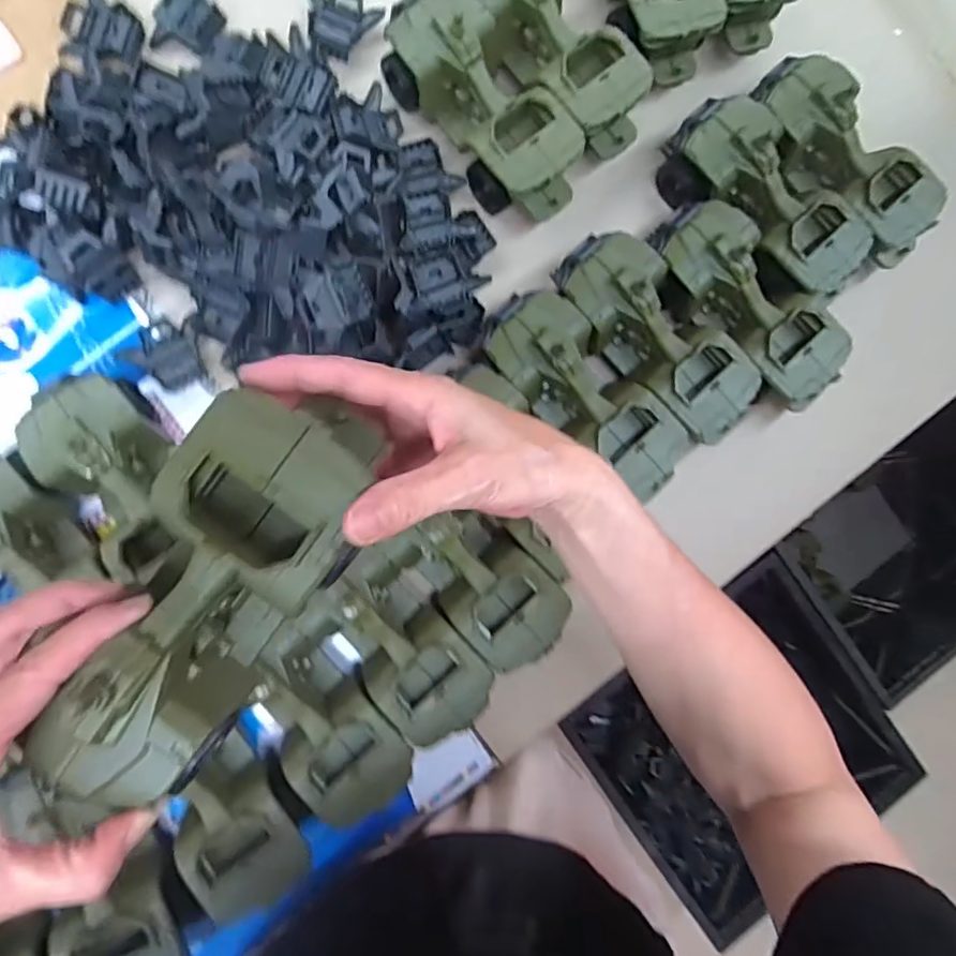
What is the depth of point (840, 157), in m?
0.494
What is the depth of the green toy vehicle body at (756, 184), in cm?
52.2
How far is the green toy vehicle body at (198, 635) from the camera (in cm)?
25.6
